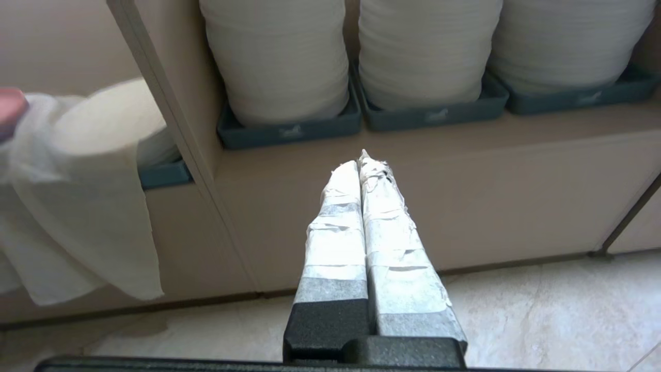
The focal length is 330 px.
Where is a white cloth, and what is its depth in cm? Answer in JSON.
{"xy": [276, 40], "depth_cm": 49.6}
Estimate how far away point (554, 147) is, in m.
0.55
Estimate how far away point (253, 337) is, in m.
0.76
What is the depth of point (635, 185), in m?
0.65
